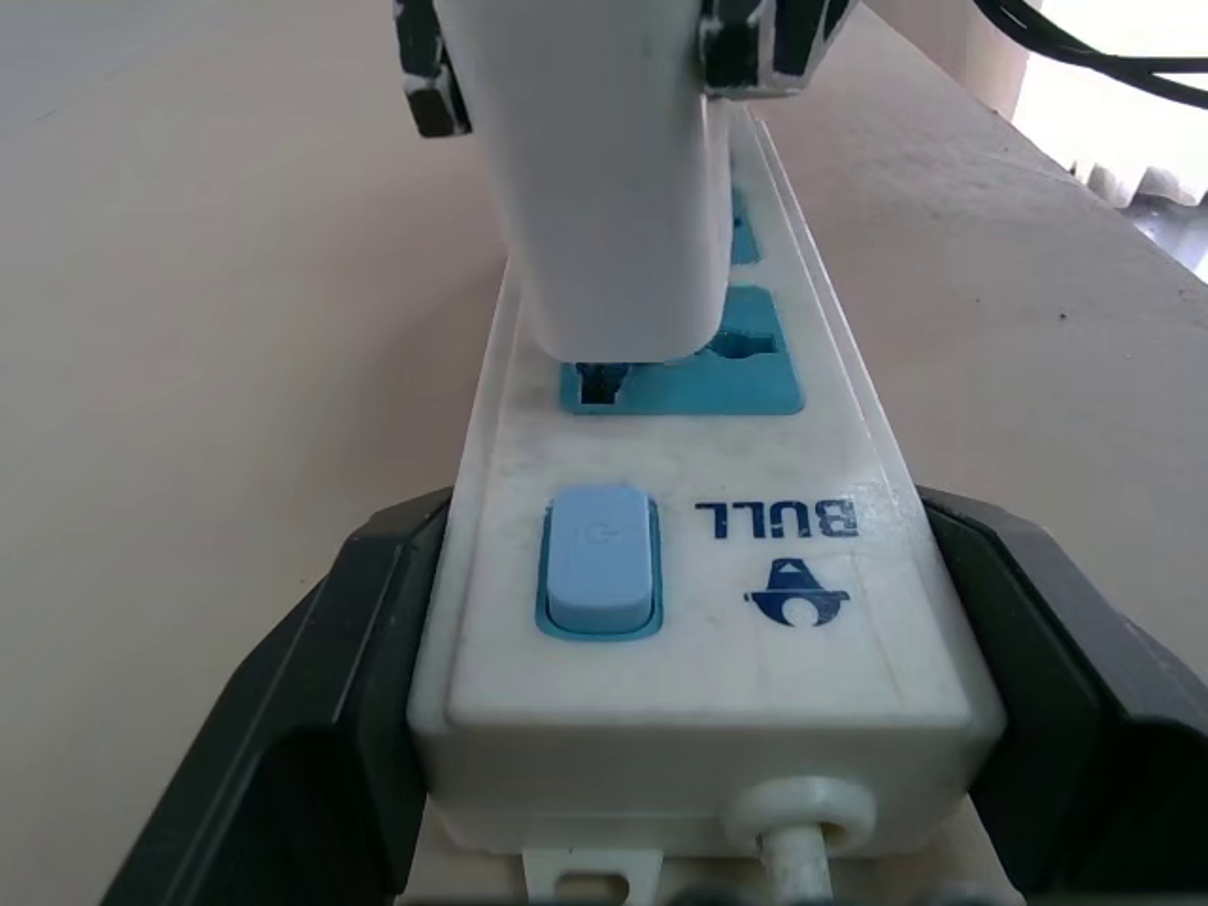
From the image, the width of the blue switch seen at (601,542) is estimated at 0.5 in.
From the lens, the blue switch seen at (601,542) is about 3.2 in away.
